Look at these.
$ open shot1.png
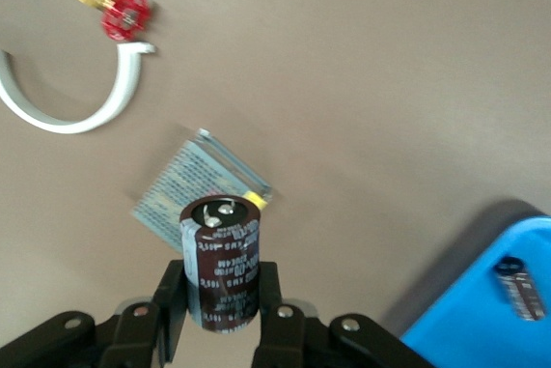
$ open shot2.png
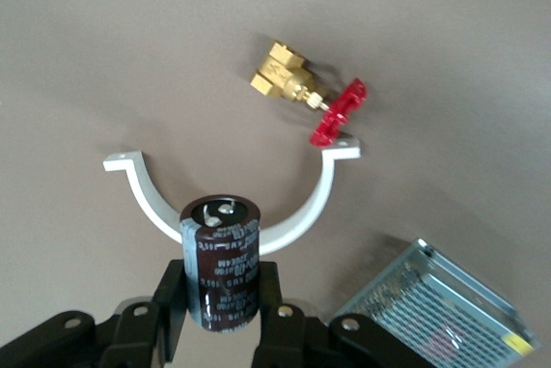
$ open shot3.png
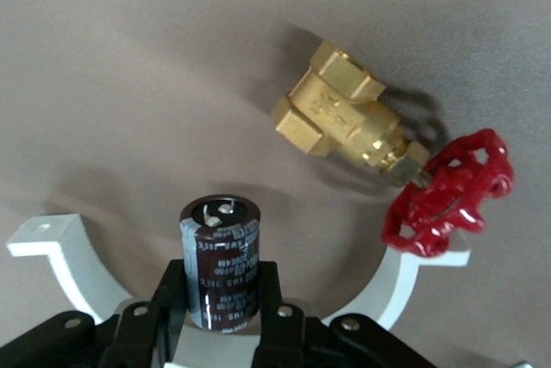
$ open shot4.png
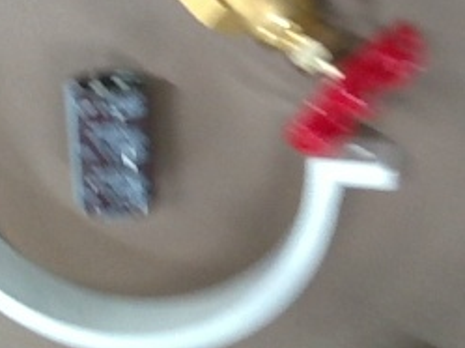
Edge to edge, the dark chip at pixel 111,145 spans 0.03 meters.
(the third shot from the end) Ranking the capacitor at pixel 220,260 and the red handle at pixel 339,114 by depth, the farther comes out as the red handle.
